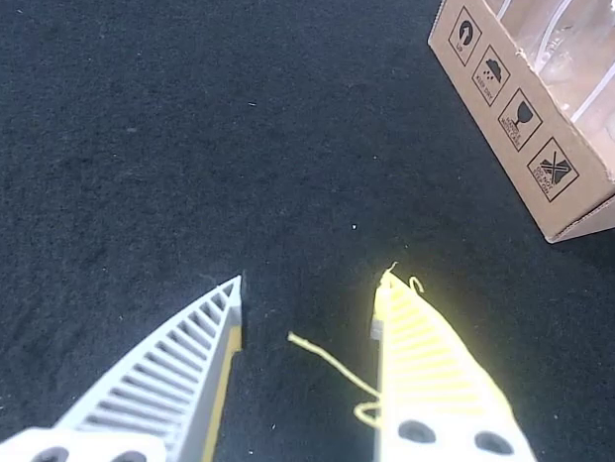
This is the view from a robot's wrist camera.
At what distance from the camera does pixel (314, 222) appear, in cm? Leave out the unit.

22.9

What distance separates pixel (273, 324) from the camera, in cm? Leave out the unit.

20.0

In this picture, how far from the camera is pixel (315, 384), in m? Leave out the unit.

0.189

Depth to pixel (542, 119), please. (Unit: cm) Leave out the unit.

21.8

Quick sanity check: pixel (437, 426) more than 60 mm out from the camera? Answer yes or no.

yes

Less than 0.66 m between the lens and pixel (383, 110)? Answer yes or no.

yes

